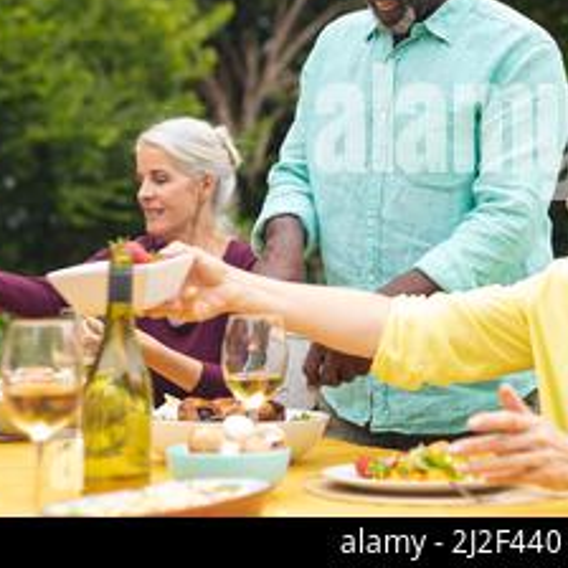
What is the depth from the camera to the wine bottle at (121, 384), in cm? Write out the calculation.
Opposite edges: (115, 245), (115, 491)
Physical size across the line of sight ≈ 37.8 cm
Apparent size = 491 − 245 = 246 px
Focal length ≈ 1710 px
Distance from the camera = focal length × physical size ÷ apparent size = 1710 × 37.8 ÷ 246 = 262.8 cm
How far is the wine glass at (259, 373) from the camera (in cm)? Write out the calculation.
Opposite edges: (254, 316), (254, 418)
Physical size across the line of sight ≈ 16.3 cm
Apparent size = 418 − 316 = 102 px
Distance from the camera = focal length × physical size ÷ apparent size = 1710 × 16.3 ÷ 102 = 273.3 cm
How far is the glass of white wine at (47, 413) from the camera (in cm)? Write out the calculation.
Opposite edges: (38, 319), (38, 510)
Physical size across the line of sight ≈ 26.3 cm
Apparent size = 510 − 319 = 191 px
Distance from the camera = focal length × physical size ÷ apparent size = 1710 × 26.3 ÷ 191 = 235.5 cm
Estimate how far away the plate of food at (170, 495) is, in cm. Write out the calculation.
Opposite edges: (47, 505), (262, 501)
Physical size across the line of sight ≈ 28.4 cm
Apparent size = √((262 − 47)² + (505 − 501)²) = 215 px
Distance from the camera = focal length × physical size ÷ apparent size = 1710 × 28.4 ÷ 215 = 225.9 cm
